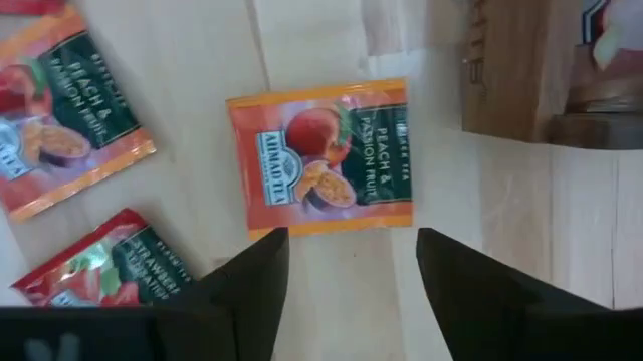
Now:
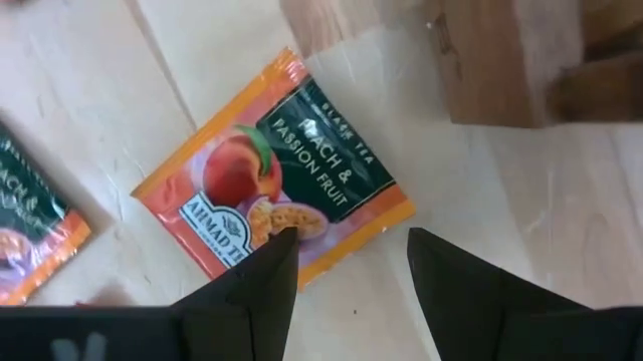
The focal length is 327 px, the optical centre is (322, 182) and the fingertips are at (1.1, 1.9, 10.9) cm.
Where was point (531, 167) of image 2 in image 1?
[500, 172]
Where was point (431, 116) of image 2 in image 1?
[447, 123]
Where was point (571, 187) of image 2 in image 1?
[520, 191]
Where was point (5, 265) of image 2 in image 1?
[60, 163]
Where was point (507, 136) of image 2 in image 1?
[494, 145]
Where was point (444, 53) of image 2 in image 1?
[472, 83]
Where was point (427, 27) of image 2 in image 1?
[462, 61]
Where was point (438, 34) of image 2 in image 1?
[471, 69]
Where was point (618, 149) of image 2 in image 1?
[554, 165]
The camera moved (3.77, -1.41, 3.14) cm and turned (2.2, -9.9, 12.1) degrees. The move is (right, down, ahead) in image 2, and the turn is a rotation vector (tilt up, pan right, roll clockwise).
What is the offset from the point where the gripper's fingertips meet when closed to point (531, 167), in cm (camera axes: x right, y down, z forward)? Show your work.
Same point in image 1: (500, 172)
Lens distortion: small
Corrected for the turn = (500, 172) rotated by (-2.2, 9.9, -12.1) degrees = (575, 136)
Shift in x = 575 − 531 = 44 px
Pixels from centre = 575 − 322 = 253 px
Depth = (focal length × move right − pixels from centre × move ahead) ÷ shift = (327 × 3.77 − 253 × 3.14) ÷ 44 = (1232.79 − 794.42) ÷ 44 = 438.37 ÷ 44 = 10.0 cm
Right of the camera = (x − centre x) × depth ÷ focal length = (531 − 322) × 10.0 ÷ 327 = 6.4 cm
Down from the camera = (y − centre y) × depth ÷ focal length = (167 − 182) × 10.0 ÷ 327 = -0.5 cm
Offset = (right, down, depth) − fingertips = (6.4, -0.5, 10.0) − (1.1, 1.9, 10.9) = (5.3, -2.4, -0.9) cm
Between the fingers? no
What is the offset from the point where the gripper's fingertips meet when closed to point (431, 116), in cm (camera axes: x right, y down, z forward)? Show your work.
Same point in image 1: (447, 123)
Lens distortion: small
Corrected for the turn = (447, 123) rotated by (-2.2, 9.9, -12.1) degrees = (500, 99)
Shift in x = 500 − 431 = 69 px
Pixels from centre = 500 − 322 = 178 px
Depth = (focal length × move right − pixels from centre × move ahead) ÷ shift = (327 × 3.77 − 178 × 3.14) ÷ 69 = (1232.79 − 558.92) ÷ 69 = 673.87 ÷ 69 = 9.8 cm
Right of the camera = (x − centre x) × depth ÷ focal length = (431 − 322) × 9.8 ÷ 327 = 3.3 cm
Down from the camera = (y − centre y) × depth ÷ focal length = (116 − 182) × 9.8 ÷ 327 = -2.0 cm
Offset = (right, down, depth) − fingertips = (3.3, -2.0, 9.8) − (1.1, 1.9, 10.9) = (2.2, -3.9, -1.1) cm
Between the fingers? no
